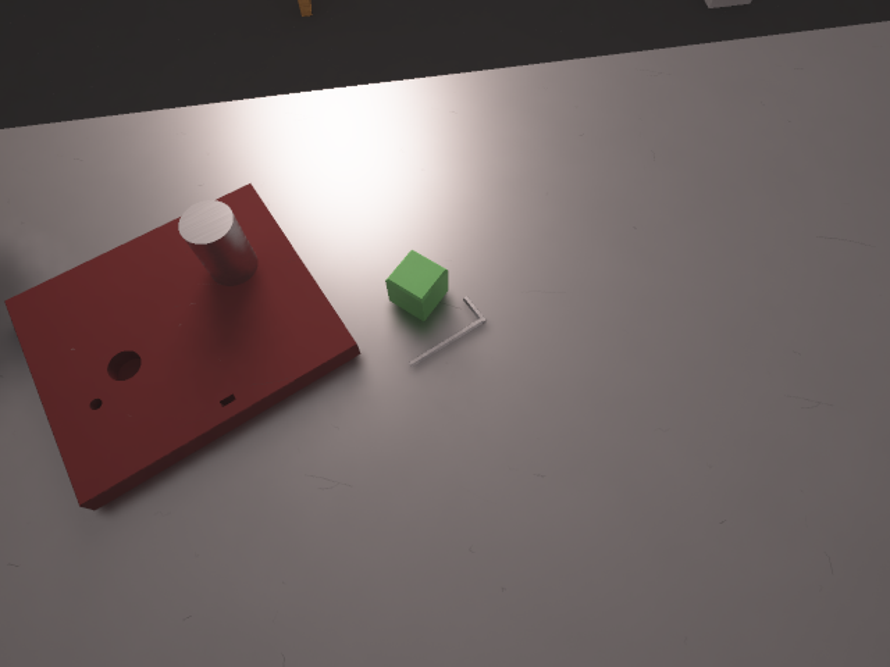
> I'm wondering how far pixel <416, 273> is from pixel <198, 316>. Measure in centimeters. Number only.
13.1
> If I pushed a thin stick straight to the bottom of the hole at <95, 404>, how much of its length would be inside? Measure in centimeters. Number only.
0.6
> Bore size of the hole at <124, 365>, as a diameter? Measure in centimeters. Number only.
1.9
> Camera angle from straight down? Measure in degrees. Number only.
26
